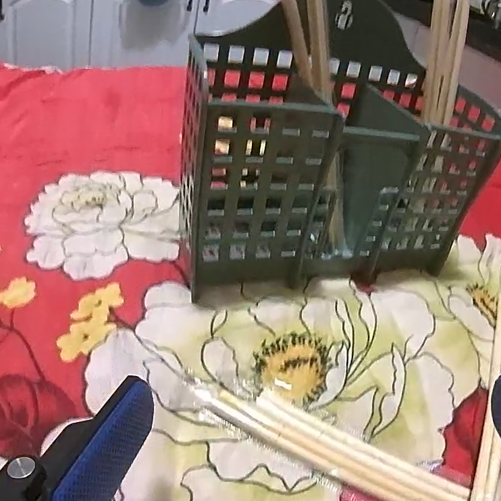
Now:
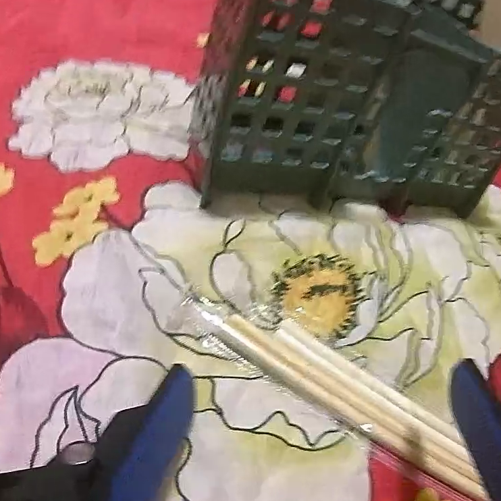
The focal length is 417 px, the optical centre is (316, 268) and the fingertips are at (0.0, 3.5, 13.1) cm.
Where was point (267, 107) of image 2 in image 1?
[233, 214]
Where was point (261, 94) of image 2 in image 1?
[226, 204]
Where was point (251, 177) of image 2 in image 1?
[231, 271]
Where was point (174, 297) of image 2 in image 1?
[173, 380]
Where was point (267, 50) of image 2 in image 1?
[223, 168]
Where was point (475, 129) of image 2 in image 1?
[426, 196]
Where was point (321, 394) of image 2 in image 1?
[295, 449]
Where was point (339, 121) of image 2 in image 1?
[298, 215]
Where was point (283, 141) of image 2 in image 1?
[252, 239]
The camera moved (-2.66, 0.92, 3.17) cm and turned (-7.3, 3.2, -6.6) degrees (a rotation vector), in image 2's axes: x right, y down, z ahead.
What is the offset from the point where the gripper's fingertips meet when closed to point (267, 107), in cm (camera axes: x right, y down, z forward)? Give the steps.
In image 1: (233, 214)
Lens distortion: small
Corrected for the turn = (233, 214) rotated by (7.3, -3.2, 6.6) degrees = (216, 147)
Disparity in x = 216 − 267 = -51 px
Pixels from centre = 216 − 316 = -100 px
Depth = (focal length × move right − pixels from centre × move ahead) / disparity = (417 × (-2.66) − (-100) × 3.17) / (-51) = (-1109.22 − (-317)) / (-51) = -792.22 / (-51) = 15.5 cm
Right of the camera ≈ -1.9 cm
Down from the camera ≈ -6.3 cm
From the fingertips = (right, down, depth) − fingertips = (-1.9, -6.3, 15.5) − (0.0, 3.5, 13.1) = (-1.9, -9.8, 2.4) cm
Is that point where the fingertips would close? no
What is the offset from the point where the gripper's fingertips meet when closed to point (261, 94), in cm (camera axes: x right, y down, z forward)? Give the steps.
In image 1: (226, 204)
Lens distortion: large, but it has little effect on this depth
Corrected for the turn = (226, 204) rotated by (7.3, -3.2, 6.6) degrees = (210, 135)
Disparity in x = 210 − 261 = -51 px
Pixels from centre = 210 − 316 = -106 px
Depth = (focal length × move right − pixels from centre × move ahead) / disparity = (417 × (-2.66) − (-106) × 3.17) / (-51) = (-1109.22 − (-336.02)) / (-51) = -773.2 / (-51) = 15.2 cm
Right of the camera ≈ -2.1 cm
Down from the camera ≈ -6.8 cm
From the fingertips = (right, down, depth) − fingertips = (-2.1, -6.8, 15.2) − (0.0, 3.5, 13.1) = (-2.1, -10.3, 2.1) cm
Is that point where the fingertips would close? no
